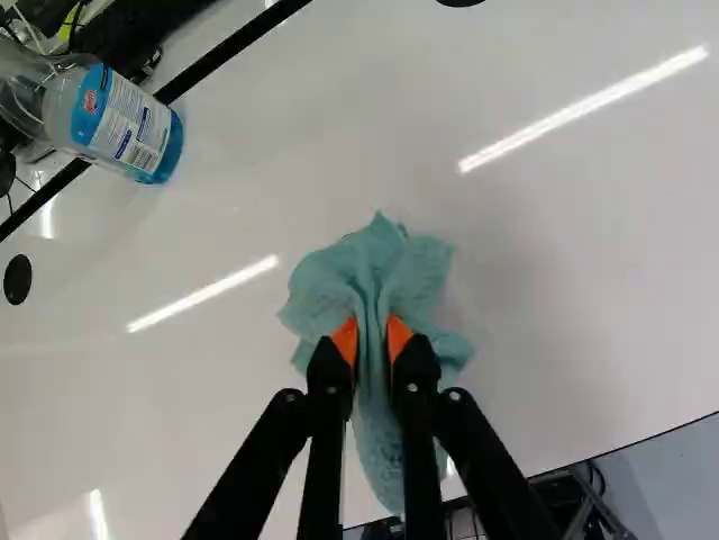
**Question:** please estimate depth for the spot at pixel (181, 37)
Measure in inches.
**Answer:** 14.7 inches

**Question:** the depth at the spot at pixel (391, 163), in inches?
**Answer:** 11.3 inches

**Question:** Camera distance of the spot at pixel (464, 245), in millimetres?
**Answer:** 261 millimetres

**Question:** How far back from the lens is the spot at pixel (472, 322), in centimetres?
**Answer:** 25.3 centimetres

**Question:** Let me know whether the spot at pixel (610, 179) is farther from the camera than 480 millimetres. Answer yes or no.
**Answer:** no

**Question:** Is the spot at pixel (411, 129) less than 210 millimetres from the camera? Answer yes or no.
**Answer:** no

